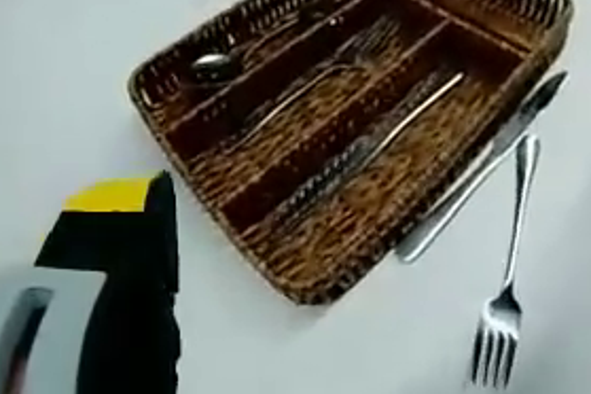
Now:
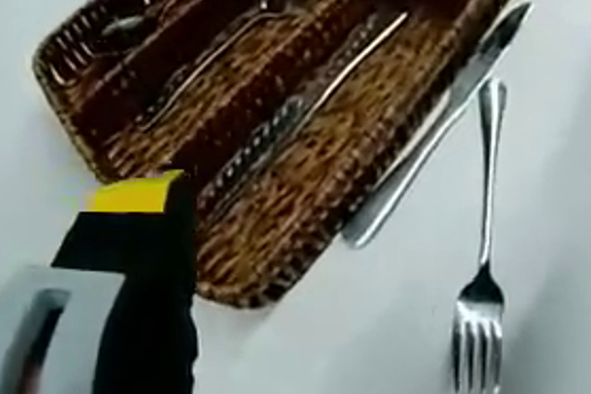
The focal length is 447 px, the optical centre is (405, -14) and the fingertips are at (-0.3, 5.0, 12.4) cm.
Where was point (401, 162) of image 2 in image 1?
[448, 196]
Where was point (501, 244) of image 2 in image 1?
[525, 270]
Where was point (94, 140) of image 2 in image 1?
[184, 157]
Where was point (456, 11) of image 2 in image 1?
[503, 76]
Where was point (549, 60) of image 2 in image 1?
[581, 119]
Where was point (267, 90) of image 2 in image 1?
[342, 130]
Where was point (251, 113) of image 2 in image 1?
[325, 147]
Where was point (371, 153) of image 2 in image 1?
[426, 187]
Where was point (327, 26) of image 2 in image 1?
[394, 81]
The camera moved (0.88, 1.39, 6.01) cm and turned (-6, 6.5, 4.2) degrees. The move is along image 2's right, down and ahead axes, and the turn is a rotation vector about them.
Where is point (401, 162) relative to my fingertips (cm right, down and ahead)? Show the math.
Same point in image 1: (448, 196)
Lens distortion: too large to triangulate
Depth by eye ≈ 25.9 cm
Right of the camera ≈ -0.3 cm
Down from the camera ≈ 10.7 cm
Offset = (right, down, depth) − fingertips = (-0.3, 10.7, 25.9) − (-0.3, 5.0, 12.4) = (0.0, 5.7, 13.5) cm
Would the fingertips close on that exact spot? no
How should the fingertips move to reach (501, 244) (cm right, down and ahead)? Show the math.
Same point in image 1: (525, 270)
Lens distortion: too large to triangulate
Depth by eye ≈ 21.9 cm
Right of the camera ≈ 5.4 cm
Down from the camera ≈ 14.6 cm
Offset = (right, down, depth) − fingertips = (5.4, 14.6, 21.9) − (-0.3, 5.0, 12.4) = (5.7, 9.6, 9.5) cm
Would the fingertips close on that exact spot? no
